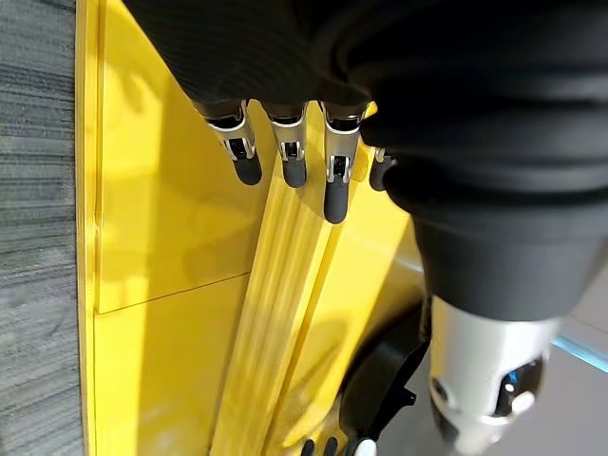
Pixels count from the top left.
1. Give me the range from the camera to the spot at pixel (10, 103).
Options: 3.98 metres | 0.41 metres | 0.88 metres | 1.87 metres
0.41 metres
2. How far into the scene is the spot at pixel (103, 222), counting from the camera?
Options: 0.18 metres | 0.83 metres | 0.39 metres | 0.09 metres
0.39 metres
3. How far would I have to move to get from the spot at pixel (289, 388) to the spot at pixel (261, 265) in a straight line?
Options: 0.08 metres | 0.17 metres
0.08 metres
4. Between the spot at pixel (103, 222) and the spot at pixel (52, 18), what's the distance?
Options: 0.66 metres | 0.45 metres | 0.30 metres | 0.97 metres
0.30 metres
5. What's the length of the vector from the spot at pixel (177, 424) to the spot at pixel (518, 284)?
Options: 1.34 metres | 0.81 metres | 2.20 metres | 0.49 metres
0.81 metres
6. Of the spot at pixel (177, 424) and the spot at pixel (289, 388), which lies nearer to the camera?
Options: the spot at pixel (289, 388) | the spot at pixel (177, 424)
the spot at pixel (289, 388)
